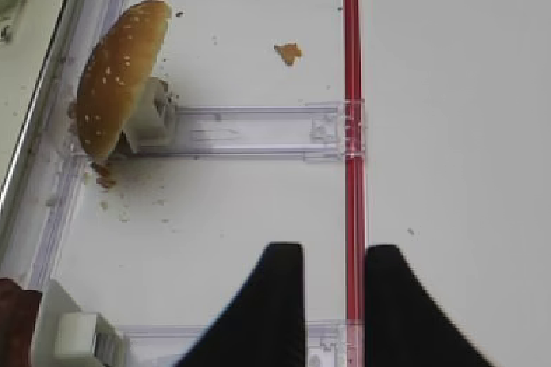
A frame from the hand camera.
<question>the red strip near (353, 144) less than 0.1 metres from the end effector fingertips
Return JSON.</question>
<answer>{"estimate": false}</answer>
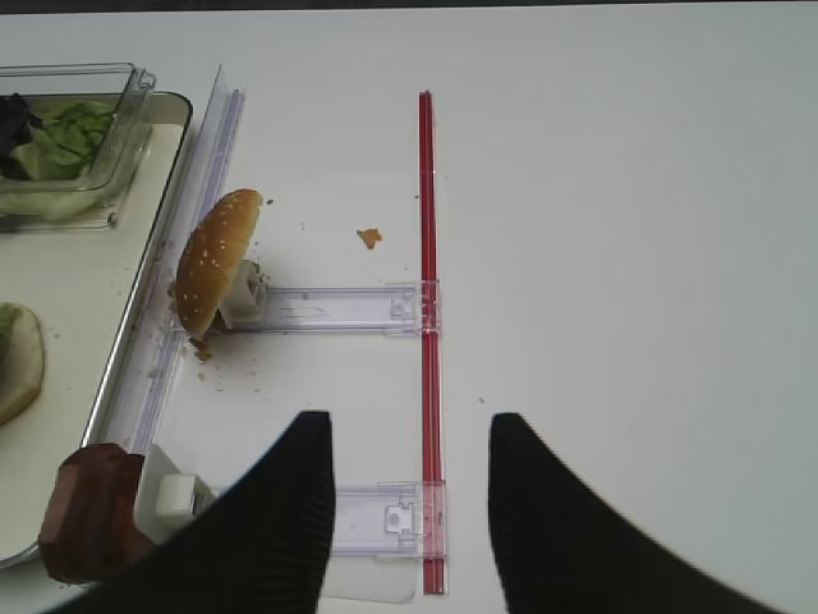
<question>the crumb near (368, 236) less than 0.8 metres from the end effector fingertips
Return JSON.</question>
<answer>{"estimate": true}</answer>
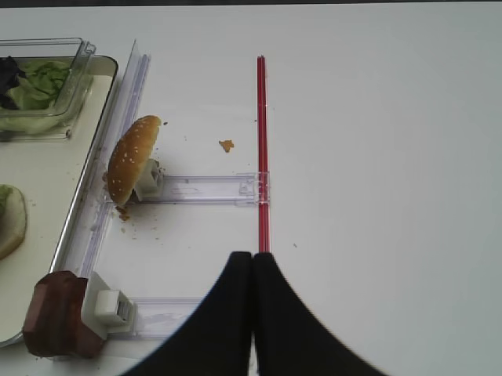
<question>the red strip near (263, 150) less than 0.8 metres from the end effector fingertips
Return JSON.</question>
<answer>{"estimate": true}</answer>
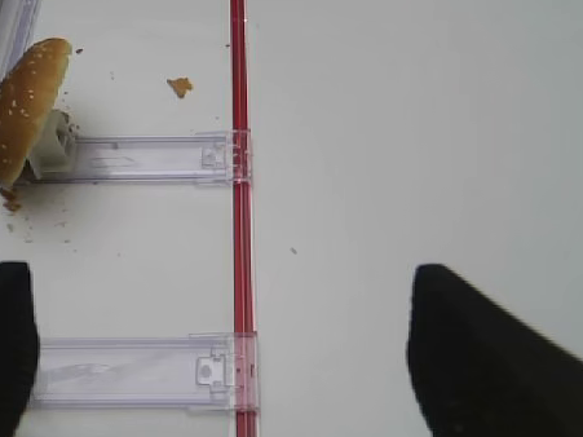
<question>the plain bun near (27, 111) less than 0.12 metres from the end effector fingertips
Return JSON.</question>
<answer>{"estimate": false}</answer>
